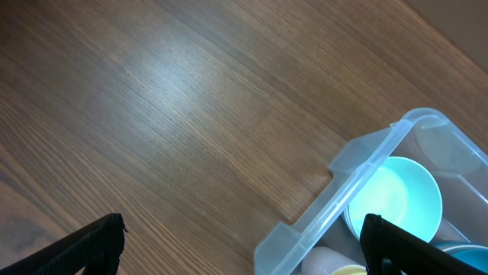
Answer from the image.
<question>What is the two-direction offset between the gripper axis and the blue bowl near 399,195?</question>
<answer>Right: 21.6 cm, down: 15.1 cm</answer>
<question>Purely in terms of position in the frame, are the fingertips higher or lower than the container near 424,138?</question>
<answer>Lower</answer>
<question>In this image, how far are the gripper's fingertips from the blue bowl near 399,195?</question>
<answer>~33.3 cm</answer>
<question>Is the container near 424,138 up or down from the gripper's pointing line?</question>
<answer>Down</answer>
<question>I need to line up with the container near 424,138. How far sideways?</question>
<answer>Right: 20.0 cm</answer>
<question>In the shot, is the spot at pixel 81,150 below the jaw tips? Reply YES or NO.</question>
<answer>NO</answer>
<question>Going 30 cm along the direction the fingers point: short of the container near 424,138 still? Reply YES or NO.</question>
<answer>NO</answer>
